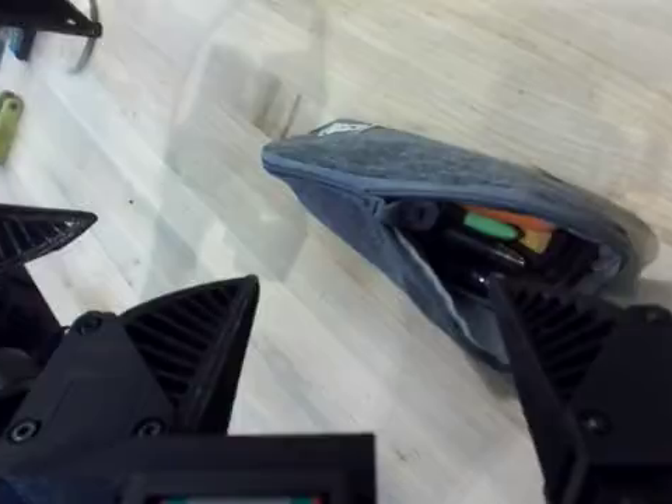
Q: Is the point at [349, 377] more distant from the camera than 8 inches?
A: yes
Q: Q: distance between the point at [462, 142] and the point at [427, 284] (inches)? Leave out the unit.
A: 4.6
Q: How far apart, point to point, are the point at [464, 303] and the point at [189, 280] (inches)? Leave out the unit.
A: 12.1
